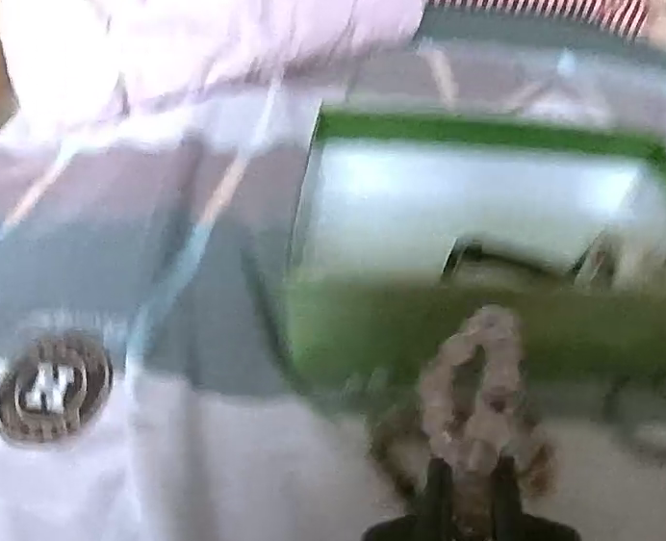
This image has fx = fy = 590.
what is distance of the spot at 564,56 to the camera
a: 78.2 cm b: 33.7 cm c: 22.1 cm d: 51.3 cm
a
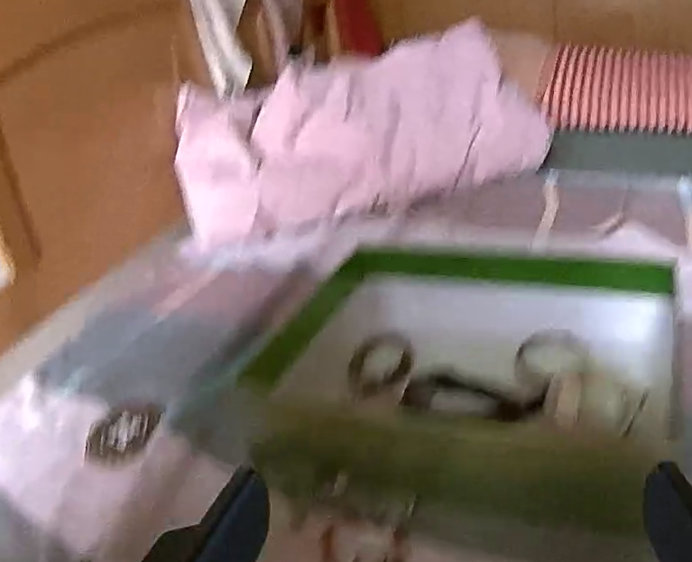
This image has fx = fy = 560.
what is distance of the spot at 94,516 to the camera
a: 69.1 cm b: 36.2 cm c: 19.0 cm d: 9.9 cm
b
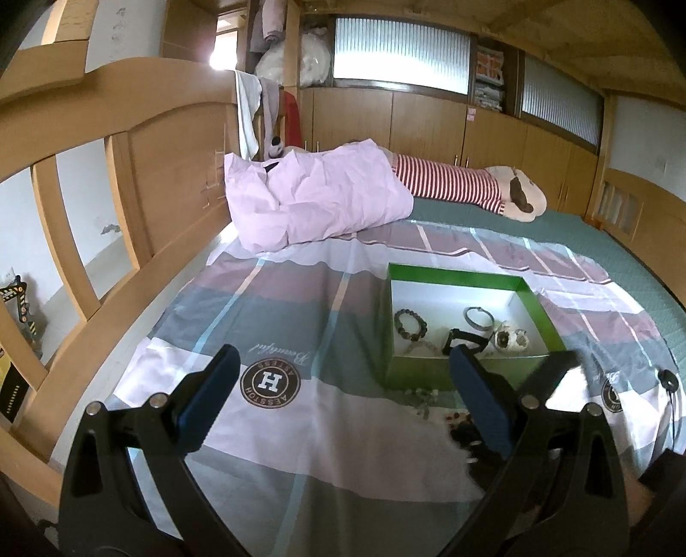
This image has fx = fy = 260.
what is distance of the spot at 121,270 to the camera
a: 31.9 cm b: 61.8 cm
a
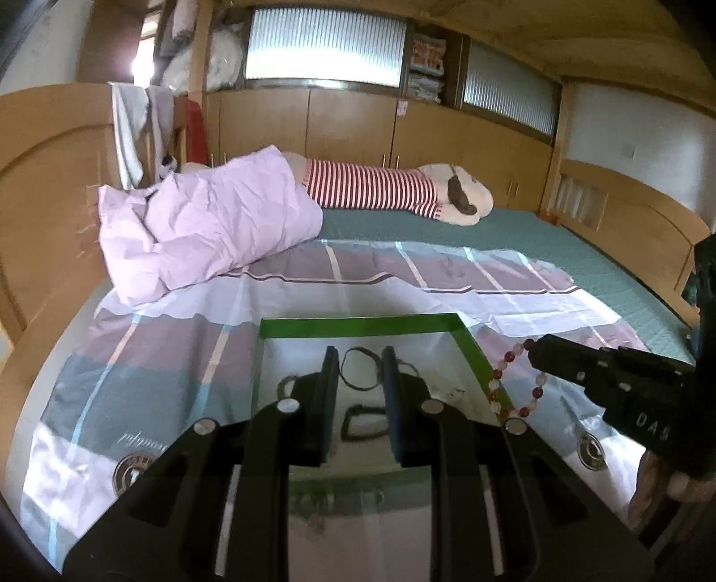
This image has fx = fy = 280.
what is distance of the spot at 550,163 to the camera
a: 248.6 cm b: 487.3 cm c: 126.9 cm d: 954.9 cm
c
